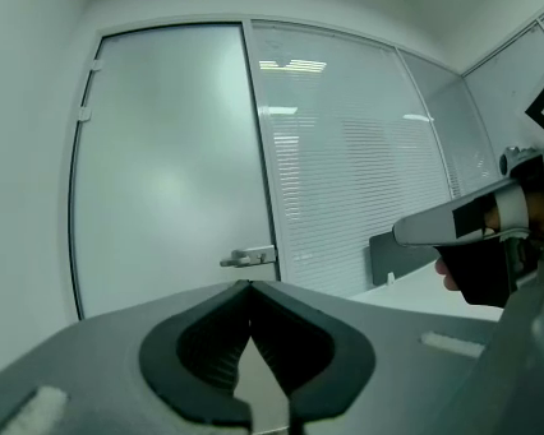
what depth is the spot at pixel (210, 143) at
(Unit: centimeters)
73.0 centimetres
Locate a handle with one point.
(248, 255)
